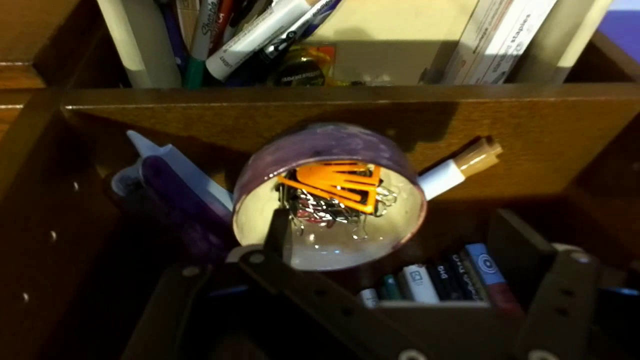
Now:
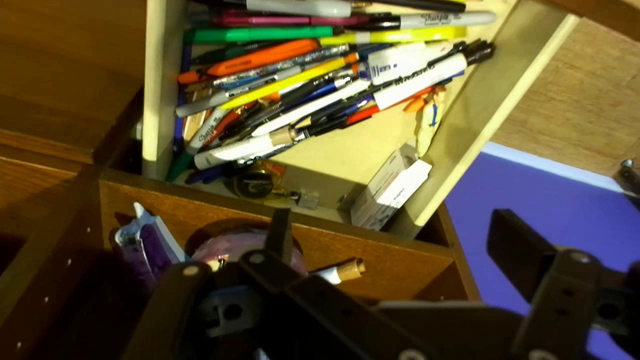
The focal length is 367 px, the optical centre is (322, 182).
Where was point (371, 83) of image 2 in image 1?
out of view
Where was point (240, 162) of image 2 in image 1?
[269, 49]
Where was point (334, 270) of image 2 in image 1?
[450, 164]
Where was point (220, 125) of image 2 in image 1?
[224, 1]
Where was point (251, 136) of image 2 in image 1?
[273, 3]
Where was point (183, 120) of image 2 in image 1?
[172, 11]
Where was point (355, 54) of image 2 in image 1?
out of view
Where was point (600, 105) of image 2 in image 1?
out of view
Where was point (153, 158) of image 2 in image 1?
[138, 66]
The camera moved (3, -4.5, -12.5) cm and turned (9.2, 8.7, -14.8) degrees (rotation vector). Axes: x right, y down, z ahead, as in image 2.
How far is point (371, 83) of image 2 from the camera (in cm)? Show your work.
In image 1: out of view, so can't triangulate
Estimated depth ~ 35.9 cm
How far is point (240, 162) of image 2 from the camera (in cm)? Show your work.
In image 1: (269, 49)
Lens distortion: small
With the camera's turn undone = (269, 49) rotated by (-9.2, -8.7, 14.8) degrees = (243, 94)
Parallax in y = 94 - 162 = -68 px
Pixels from centre = 94 - 182 = -88 px
Depth = (focal length * move down - pixels from centre * move ahead) / parallax = (367 * (-4.5) - (-88) * (-12.5)) / (-68) = (-1651.5 - 1100) / (-68) = -2751.5 / (-68) = 40.5 cm
